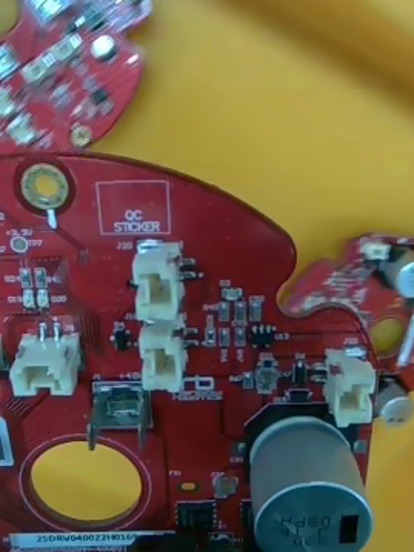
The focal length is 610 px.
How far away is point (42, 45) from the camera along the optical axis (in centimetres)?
20.0

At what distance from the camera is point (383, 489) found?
29.2 centimetres

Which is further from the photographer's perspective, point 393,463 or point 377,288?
point 393,463

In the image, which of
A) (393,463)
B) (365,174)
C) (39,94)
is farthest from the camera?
(393,463)

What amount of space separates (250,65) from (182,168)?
4.5 cm

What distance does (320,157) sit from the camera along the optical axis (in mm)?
231

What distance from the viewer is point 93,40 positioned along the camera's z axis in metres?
0.199

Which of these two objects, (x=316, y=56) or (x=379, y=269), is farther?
(x=379, y=269)

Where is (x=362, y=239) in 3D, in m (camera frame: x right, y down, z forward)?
(0.060, -0.014, 0.233)

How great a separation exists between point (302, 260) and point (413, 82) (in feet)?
0.263

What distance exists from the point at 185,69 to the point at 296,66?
0.040m

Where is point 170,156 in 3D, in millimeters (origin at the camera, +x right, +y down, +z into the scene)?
(-14, -45, 228)

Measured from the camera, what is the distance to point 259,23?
0.210 m

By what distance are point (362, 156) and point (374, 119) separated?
0.048 ft

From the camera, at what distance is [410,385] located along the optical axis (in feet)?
0.895

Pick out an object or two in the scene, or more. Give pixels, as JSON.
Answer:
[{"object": "round red circuit board", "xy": [83, 363]}]

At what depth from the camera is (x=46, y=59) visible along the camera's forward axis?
0.659ft

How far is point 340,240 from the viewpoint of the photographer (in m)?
0.245
